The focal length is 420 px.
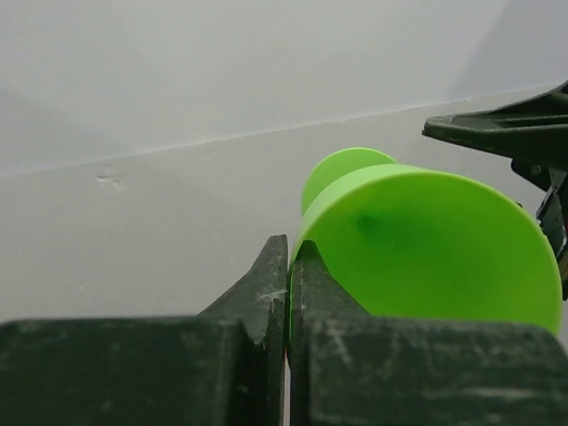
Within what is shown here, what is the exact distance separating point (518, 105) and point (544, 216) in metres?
0.069

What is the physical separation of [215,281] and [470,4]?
22.21 inches

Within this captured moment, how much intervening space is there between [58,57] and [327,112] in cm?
34.6

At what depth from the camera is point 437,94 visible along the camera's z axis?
2.078 feet

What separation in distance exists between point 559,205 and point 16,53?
0.565 m

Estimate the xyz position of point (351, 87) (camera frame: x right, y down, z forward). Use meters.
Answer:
(0.096, -0.181, 0.600)

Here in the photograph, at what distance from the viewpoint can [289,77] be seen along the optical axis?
22.72 inches

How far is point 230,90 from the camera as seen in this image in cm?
55.9

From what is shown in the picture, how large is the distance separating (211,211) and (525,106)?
1.357 ft

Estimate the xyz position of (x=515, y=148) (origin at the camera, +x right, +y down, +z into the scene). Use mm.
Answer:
(107, -30, 192)

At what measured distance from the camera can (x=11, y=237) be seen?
505mm

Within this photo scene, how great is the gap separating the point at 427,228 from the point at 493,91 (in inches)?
23.95

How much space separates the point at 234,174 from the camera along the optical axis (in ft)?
1.866

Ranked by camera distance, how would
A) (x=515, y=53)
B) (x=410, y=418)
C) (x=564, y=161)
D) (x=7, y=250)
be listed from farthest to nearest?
(x=515, y=53), (x=7, y=250), (x=564, y=161), (x=410, y=418)

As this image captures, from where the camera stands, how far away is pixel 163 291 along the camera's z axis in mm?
555

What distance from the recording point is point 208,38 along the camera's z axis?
0.546 metres

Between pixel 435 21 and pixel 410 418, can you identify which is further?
pixel 435 21

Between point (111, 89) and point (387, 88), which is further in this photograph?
point (387, 88)

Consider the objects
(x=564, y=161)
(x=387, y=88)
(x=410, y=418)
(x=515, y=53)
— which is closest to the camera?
(x=410, y=418)

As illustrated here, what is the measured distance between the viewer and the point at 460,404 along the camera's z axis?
3.1 centimetres

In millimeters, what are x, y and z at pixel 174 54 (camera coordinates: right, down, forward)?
(-139, -202, 537)

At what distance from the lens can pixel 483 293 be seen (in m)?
0.142

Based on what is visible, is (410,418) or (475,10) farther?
(475,10)
